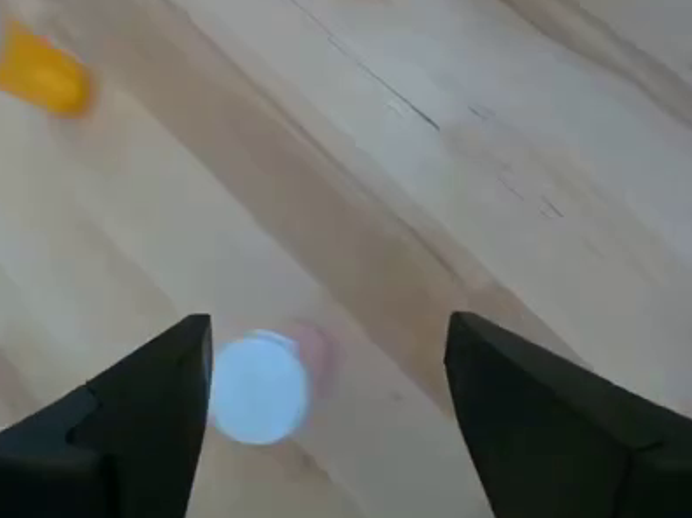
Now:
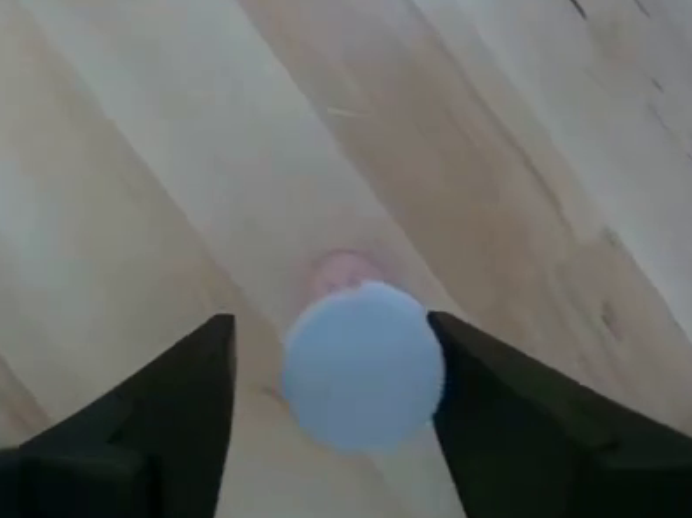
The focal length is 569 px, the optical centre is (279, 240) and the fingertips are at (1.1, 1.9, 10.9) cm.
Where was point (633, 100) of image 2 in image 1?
[490, 182]
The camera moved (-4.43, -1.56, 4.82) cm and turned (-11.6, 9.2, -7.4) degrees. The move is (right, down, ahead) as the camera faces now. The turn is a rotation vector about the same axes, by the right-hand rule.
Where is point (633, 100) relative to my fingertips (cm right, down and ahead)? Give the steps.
Match in image 1: (490, 182)
Lens distortion: small
With the camera's turn undone = (490, 182) rotated by (11.6, -9.2, 7.4) degrees = (410, 89)
Shift in x = 410 - 633 = -223 px
Pixels from centre = 410 - 279 = 131 px
Depth = (focal length · move right - pixels from centre · move ahead) / shift = (569 · (-4.43) - 131 · 4.82) / (-223) = (-2520.67 - 631.42) / (-223) = -3152.09 / (-223) = 14.1 cm
Right of the camera = (x - centre x) · depth / focal length = (633 - 279) · 14.1 / 569 = 8.8 cm
Down from the camera = (y - centre y) · depth / focal length = (100 - 240) · 14.1 / 569 = -3.5 cm
From the fingertips = (right, down, depth) - fingertips = (8.8, -3.5, 14.1) - (1.1, 1.9, 10.9) = (7.7, -5.4, 3.2) cm
Would closing now pinch that exact spot? no
